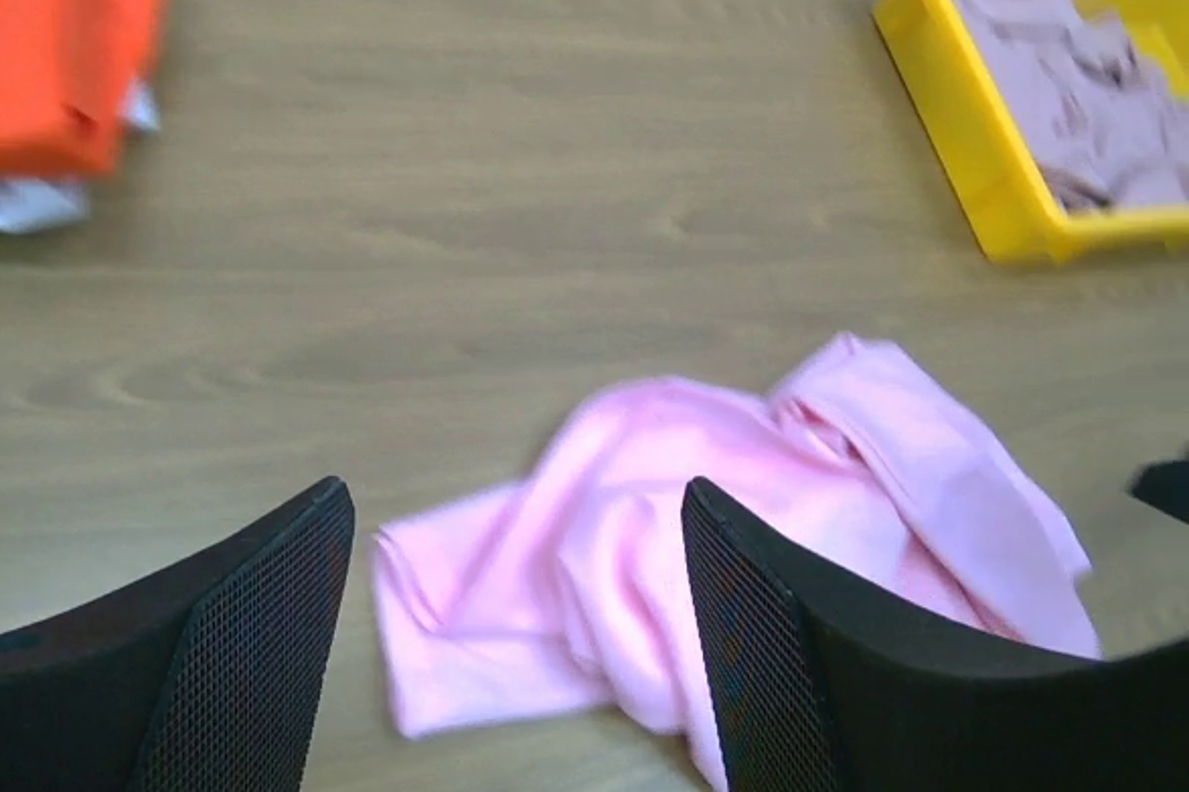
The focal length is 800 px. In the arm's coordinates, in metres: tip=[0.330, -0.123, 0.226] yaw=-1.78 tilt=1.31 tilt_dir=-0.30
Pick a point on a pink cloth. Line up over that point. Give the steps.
Pink cloth: at (533, 598)
Going straight down, the gripper lands at: (380, 637)
Error right in the picture ≈ 0.065 m
Error up in the picture ≈ 0.019 m
Picture right, in the arm's axes = (cos(yaw), sin(yaw)) = (cos(-1.78), sin(-1.78)) = (-0.208, -0.978)
Picture up, in the arm's axes = (-sin(yaw), cos(yaw)) = (0.978, -0.208)
Move = error right × picture right + error up × picture up = 0.065 × (-0.208, -0.978) + 0.019 × (0.978, -0.208) = (0.005, -0.068) m
Target = tip + move = (0.330, -0.123) + (0.005, -0.068) = (0.335, -0.191) m
Length of the move = √(0.005² + (-0.068)²) = 0.068 m
Already lined up (within 0.02 m)? 0.068 ≥ 0.02, so no
